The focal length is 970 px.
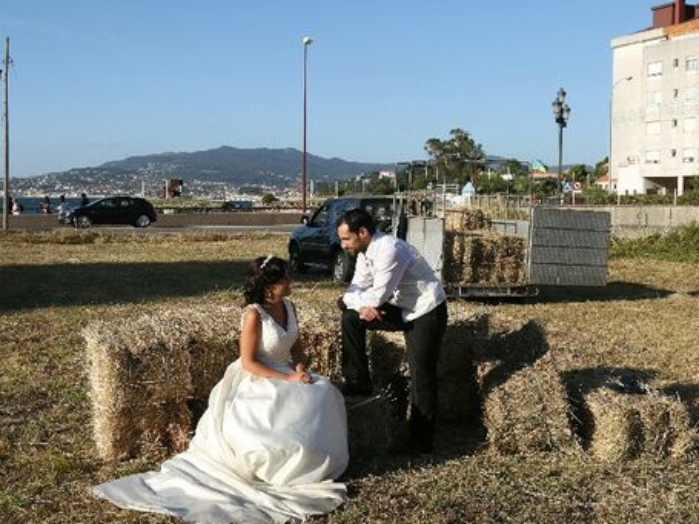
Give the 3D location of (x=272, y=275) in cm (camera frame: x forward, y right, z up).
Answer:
(603, -48, -9)

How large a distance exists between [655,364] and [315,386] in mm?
5137

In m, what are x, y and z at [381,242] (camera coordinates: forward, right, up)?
(6.46, 0.22, 0.13)

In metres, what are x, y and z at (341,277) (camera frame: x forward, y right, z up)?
(17.69, -0.14, -0.28)

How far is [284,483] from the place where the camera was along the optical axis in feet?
18.2

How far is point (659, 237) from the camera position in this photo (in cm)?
2458

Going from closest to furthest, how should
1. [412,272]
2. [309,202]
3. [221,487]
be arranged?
[221,487], [412,272], [309,202]

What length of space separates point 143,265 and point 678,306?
12.4m

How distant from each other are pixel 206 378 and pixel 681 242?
64.0 ft

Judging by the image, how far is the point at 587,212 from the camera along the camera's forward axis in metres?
15.7

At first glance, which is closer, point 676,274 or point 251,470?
point 251,470

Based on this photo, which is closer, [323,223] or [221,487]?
[221,487]

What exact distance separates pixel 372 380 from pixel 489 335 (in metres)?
0.94

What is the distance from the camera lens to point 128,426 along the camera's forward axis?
6400 millimetres

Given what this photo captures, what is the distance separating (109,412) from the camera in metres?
6.32

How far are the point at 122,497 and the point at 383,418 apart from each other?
70.1 inches

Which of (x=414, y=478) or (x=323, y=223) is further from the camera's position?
(x=323, y=223)

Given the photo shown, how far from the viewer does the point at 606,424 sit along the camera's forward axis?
20.8 feet

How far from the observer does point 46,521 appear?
5231mm

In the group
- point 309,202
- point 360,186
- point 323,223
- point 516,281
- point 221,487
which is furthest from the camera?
point 309,202

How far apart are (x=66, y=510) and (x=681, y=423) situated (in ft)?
12.9

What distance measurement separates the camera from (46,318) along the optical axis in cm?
1293

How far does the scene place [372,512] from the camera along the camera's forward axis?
5289 mm
